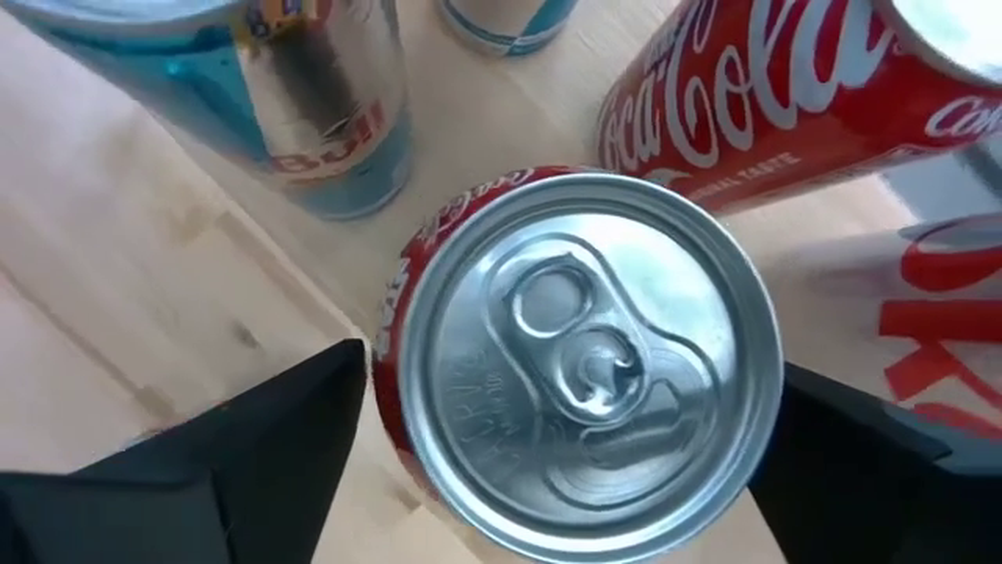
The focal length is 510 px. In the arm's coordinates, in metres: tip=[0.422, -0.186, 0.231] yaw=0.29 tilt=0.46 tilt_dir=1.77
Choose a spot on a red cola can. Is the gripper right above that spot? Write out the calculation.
Red cola can: pixel (587, 361)
Spot straight below the gripper: (546, 367)
Error right in the picture ≈ 0.000 m
Error up in the picture ≈ 0.003 m
Picture right, in the arm's axes = (cos(yaw), sin(yaw)) = (cos(0.29), sin(0.29)) = (0.958, 0.286)
Picture up, in the arm's axes = (-sin(yaw), cos(yaw)) = (-0.286, 0.958)
Move = error right * picture right + error up * picture up = 0.000 * (0.958, 0.286) + 0.003 * (-0.286, 0.958) = (-0.001, 0.003) m
Goal = tip + move = (0.422, -0.186) + (-0.001, 0.003) = (0.421, -0.183) m
Distance to move = sqrt((-0.001)^2 + 0.003^2) = 0.003 m
Lined up (within 0.02 m)? 0.003 < 0.02, so yes
